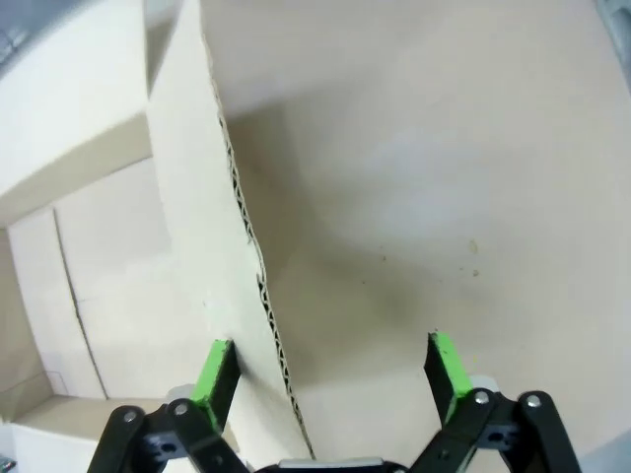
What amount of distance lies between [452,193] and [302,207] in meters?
0.12

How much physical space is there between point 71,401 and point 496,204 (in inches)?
20.90

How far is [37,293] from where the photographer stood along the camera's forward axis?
35.4 centimetres

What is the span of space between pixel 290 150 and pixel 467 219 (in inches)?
6.25

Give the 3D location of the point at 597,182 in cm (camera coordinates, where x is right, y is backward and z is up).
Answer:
(26.1, -25.3, 5.8)

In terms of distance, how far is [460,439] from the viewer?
0.262 ft

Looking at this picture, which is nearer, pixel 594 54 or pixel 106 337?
pixel 594 54

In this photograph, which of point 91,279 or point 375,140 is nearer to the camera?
point 375,140

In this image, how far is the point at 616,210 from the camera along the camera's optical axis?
0.25 m

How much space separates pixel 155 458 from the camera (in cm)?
8.7

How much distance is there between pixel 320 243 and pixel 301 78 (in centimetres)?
14.4

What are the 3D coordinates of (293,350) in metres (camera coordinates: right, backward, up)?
(-0.021, -0.312, -0.095)

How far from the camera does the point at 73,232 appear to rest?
0.33 m

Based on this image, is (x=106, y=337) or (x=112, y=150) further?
(x=106, y=337)

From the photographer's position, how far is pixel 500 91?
0.852 ft

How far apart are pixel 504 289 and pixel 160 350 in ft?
1.09

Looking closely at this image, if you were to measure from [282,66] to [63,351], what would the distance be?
0.42 m

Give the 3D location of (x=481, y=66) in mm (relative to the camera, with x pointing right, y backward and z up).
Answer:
(143, -260, 155)

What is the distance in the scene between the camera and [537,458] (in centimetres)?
6.8

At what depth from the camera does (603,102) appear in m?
0.24

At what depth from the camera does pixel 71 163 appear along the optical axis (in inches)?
9.55
